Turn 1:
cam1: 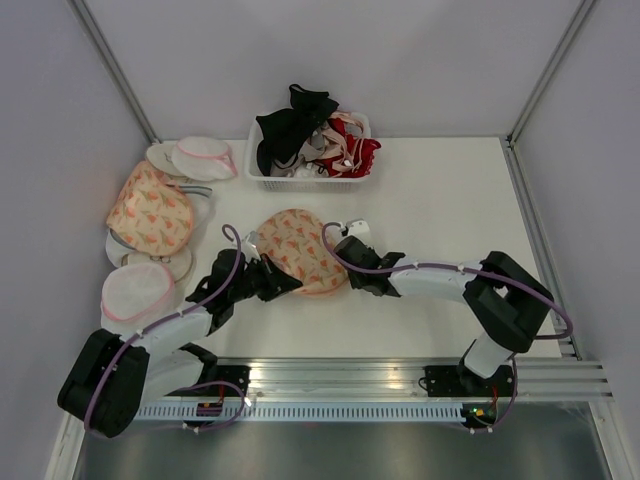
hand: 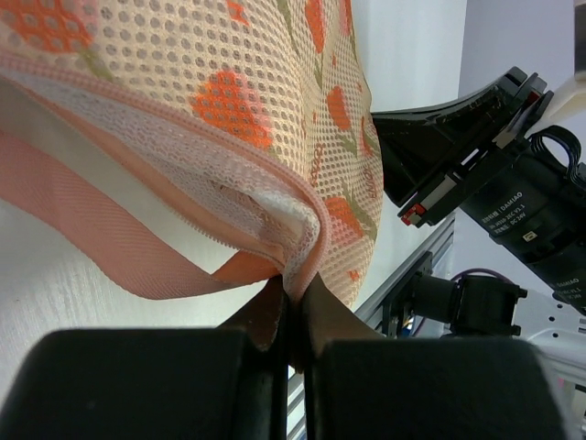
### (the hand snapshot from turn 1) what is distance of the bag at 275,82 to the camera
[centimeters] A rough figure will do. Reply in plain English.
Along the camera's viewing axis, the bag at 275,82 is 10 centimetres out.

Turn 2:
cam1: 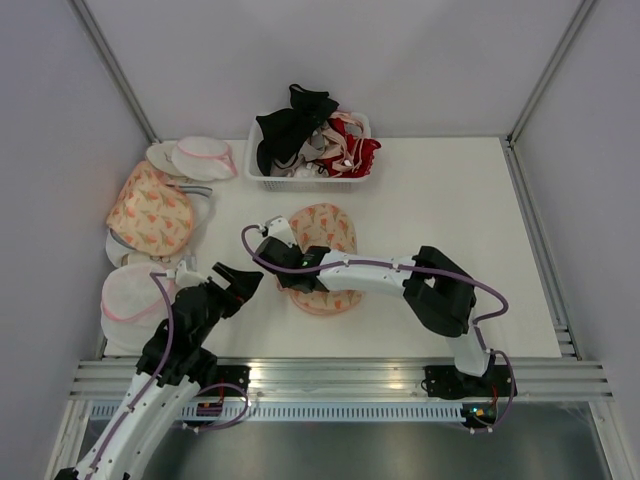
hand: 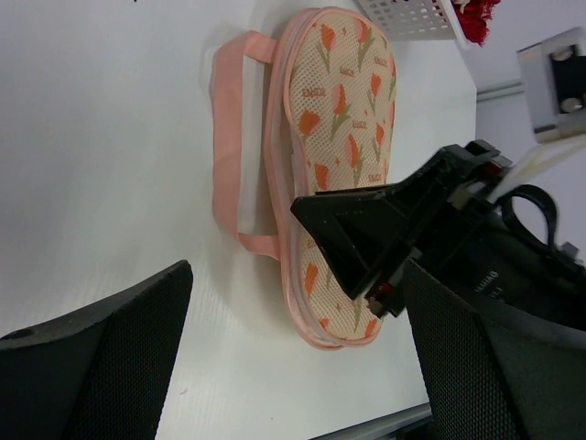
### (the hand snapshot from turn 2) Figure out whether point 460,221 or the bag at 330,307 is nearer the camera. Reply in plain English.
Out of the bag at 330,307 and point 460,221, closest to the camera is point 460,221.

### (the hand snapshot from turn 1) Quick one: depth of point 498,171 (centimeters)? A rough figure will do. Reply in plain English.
Point 498,171 sits 19 centimetres from the camera.

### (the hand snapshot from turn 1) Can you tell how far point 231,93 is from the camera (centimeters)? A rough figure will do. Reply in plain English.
Looking through the camera, point 231,93 is about 10 centimetres away.

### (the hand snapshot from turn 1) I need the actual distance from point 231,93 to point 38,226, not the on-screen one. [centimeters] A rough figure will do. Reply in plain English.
The distance from point 231,93 to point 38,226 is 9 centimetres.

